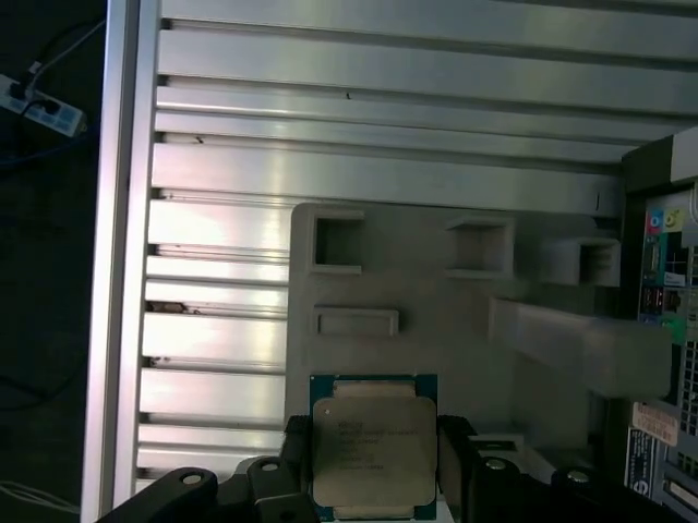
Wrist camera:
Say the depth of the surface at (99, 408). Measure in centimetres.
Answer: About 30.0 cm
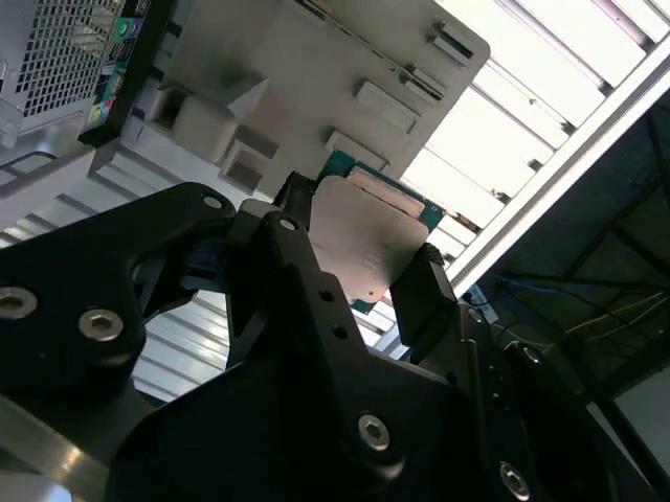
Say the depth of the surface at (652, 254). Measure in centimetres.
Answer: About 131.1 cm
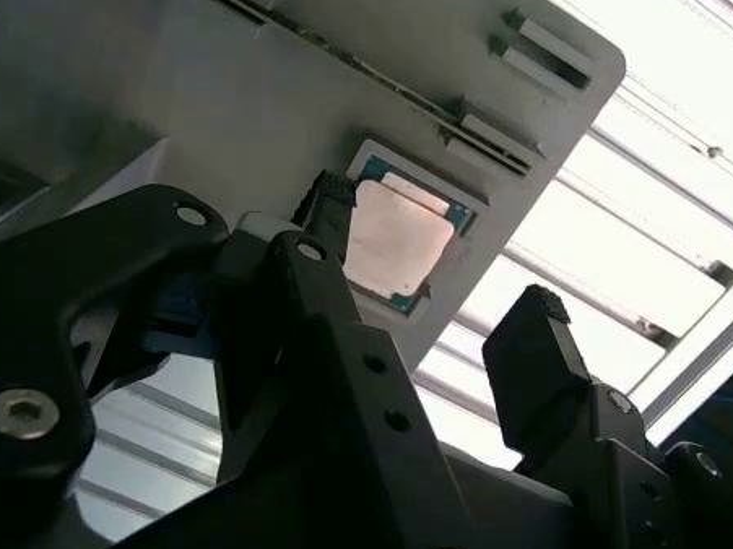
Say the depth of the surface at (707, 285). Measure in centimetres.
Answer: About 28.6 cm
